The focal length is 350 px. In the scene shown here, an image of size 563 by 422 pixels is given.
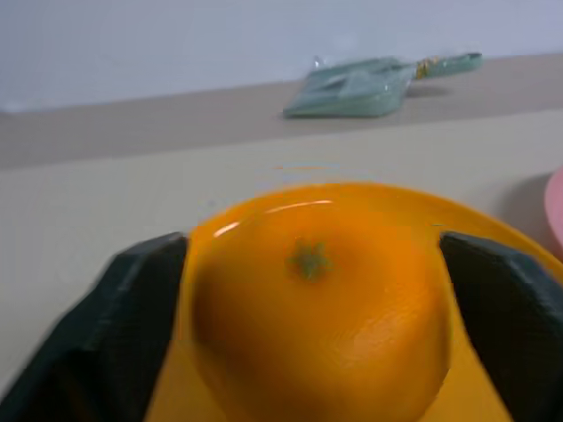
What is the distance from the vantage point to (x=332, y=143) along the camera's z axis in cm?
32.6

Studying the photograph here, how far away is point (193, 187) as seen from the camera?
0.901 feet

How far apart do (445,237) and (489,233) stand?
73mm

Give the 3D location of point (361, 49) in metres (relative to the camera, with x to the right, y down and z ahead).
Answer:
(0.107, -0.217, 0.468)

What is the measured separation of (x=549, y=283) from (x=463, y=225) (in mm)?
104

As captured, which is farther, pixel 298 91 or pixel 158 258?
pixel 298 91

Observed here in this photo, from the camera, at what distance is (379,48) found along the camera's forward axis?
18.42 inches

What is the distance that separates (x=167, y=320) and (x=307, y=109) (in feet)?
1.120

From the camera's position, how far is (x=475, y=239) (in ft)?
0.287

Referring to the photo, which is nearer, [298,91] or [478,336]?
[478,336]

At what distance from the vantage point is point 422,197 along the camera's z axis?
0.180m

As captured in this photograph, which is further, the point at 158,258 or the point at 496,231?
the point at 496,231

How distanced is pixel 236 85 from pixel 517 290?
0.467 meters

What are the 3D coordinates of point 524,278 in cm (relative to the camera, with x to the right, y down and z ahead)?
(4.6, 1.3, 6.6)

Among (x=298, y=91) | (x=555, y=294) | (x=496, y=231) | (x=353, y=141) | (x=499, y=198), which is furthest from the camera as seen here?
(x=298, y=91)

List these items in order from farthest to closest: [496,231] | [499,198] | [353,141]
[353,141], [499,198], [496,231]

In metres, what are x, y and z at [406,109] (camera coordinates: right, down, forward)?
(0.137, -0.112, 0.382)

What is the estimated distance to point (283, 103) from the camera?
43.0cm

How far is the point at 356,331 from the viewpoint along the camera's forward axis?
85 millimetres

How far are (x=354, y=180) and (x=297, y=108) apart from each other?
0.169 m

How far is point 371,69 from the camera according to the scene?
447mm

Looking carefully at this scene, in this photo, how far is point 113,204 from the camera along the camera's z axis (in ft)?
0.869
